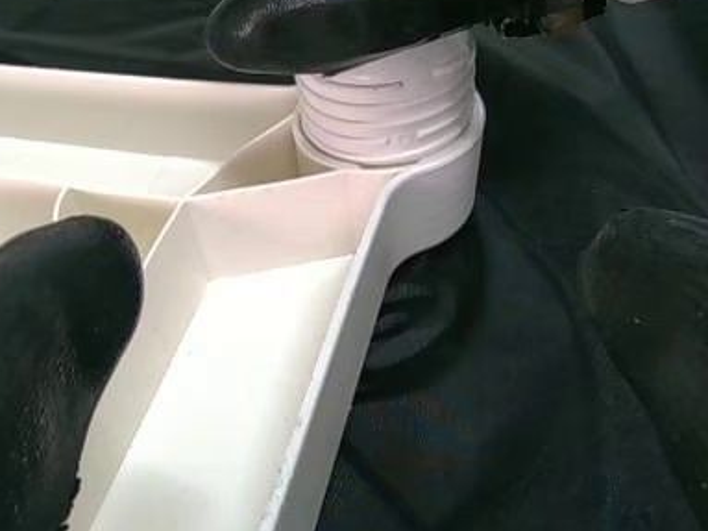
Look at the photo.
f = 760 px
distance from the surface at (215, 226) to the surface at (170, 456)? 6.0 centimeters
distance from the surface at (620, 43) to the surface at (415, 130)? 13.5 centimeters
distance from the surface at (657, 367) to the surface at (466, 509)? 9.2 centimeters
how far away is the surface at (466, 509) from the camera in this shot 17.0 centimeters
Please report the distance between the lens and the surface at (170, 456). 16.8 centimeters
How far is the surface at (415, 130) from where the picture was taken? 19.7 centimeters
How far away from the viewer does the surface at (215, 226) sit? 19.6 centimeters
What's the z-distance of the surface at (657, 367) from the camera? 8.8 centimeters
